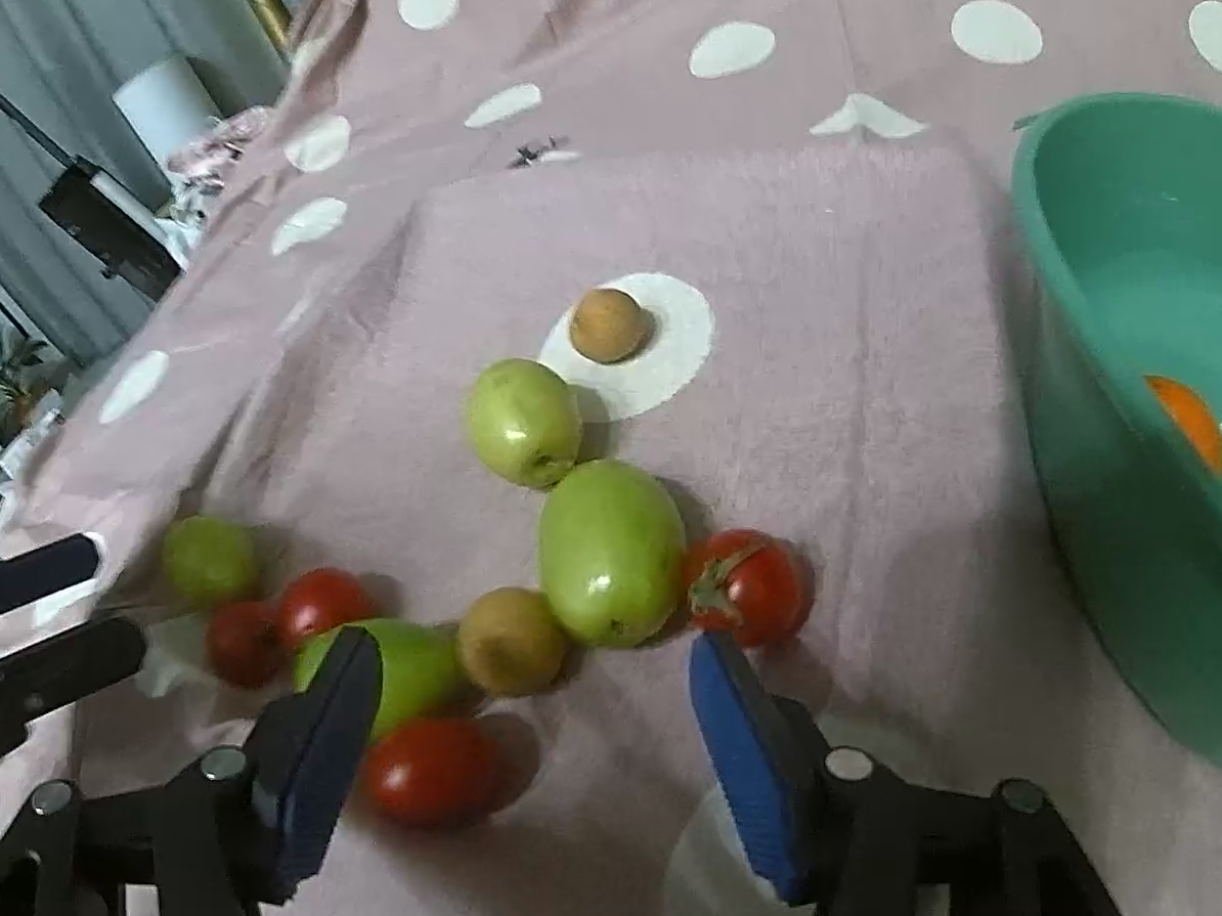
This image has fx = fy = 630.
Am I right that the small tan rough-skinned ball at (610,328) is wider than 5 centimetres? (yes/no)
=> no
